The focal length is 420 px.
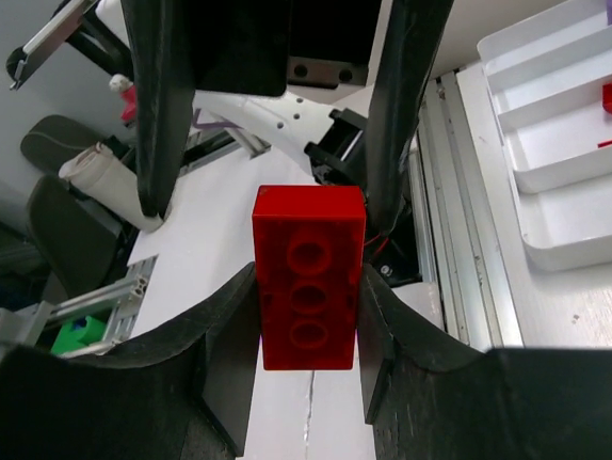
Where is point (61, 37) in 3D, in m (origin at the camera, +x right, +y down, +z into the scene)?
(-0.429, -0.337, 0.740)

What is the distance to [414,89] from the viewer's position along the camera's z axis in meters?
0.125

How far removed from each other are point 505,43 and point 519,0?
0.078m

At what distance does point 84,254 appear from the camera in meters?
1.732

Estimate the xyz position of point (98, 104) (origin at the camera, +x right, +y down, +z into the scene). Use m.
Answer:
(-1.195, -0.727, 2.436)

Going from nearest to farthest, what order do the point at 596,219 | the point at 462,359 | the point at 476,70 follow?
1. the point at 462,359
2. the point at 596,219
3. the point at 476,70

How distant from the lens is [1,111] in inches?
90.12

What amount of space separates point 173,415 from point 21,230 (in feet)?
9.933

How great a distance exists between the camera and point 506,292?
38.8 centimetres

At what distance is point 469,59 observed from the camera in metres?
0.641

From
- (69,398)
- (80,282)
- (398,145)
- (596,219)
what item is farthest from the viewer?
(80,282)

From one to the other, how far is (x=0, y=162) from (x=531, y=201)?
2.752 metres

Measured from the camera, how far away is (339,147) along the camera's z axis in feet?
1.350

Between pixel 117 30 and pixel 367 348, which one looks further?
pixel 117 30

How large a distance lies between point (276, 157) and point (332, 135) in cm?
34.0

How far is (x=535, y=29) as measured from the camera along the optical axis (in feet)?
1.748

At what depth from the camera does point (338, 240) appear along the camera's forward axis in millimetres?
117

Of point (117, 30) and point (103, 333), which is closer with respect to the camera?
point (117, 30)

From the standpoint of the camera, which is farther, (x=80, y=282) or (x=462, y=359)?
(x=80, y=282)

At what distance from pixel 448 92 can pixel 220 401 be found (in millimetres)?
627

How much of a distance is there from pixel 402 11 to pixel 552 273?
1.077 feet

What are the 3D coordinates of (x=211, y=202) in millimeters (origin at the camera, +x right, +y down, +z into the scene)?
(-175, -52, 788)

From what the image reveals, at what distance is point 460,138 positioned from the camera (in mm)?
545
